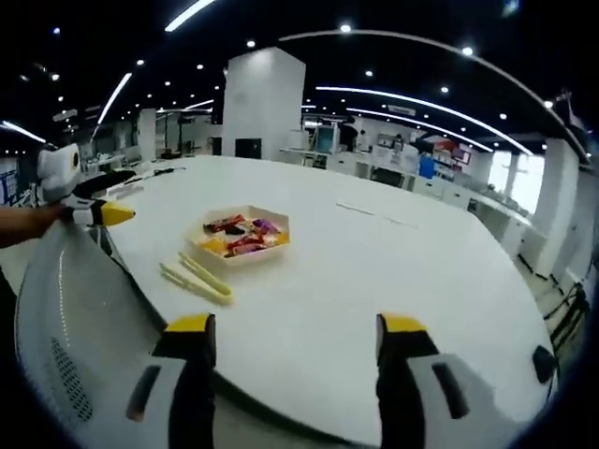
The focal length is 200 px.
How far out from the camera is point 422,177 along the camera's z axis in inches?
78.12

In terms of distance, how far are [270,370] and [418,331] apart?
158mm

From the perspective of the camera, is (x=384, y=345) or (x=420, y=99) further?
(x=420, y=99)

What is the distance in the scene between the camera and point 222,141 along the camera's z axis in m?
3.17

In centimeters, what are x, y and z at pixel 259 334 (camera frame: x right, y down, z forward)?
(-4.4, 12.5, 20.6)

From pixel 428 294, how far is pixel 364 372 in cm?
19.7

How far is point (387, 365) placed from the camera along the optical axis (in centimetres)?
6.5

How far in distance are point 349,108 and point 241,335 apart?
648.0cm

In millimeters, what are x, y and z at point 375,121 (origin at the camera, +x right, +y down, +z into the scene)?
(2384, -3228, 5000)

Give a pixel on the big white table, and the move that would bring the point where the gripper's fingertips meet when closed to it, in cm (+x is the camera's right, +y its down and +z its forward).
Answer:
[402, 253], offset (22.7, 0.1, 26.9)

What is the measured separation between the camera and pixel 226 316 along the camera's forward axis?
0.727 ft

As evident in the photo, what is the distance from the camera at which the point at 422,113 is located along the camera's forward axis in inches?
164.37

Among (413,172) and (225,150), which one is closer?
(413,172)

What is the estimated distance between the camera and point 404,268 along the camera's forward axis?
343mm

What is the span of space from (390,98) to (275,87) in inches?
144.30

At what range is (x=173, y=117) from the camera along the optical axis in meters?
4.63

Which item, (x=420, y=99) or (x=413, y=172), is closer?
(x=413, y=172)

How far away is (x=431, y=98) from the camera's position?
10.050ft
